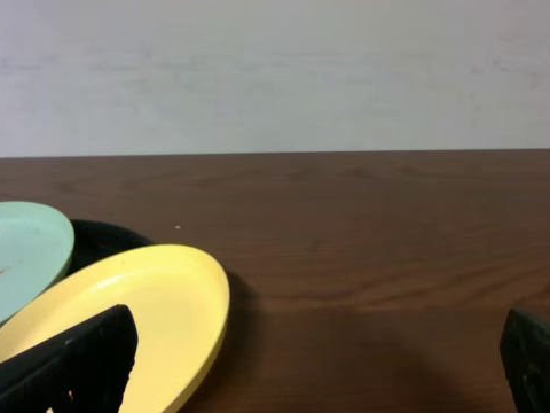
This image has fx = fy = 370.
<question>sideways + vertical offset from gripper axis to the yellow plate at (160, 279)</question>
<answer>Left by 135 mm, down by 122 mm.</answer>
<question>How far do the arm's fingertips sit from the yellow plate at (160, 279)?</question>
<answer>Approximately 266 mm.</answer>
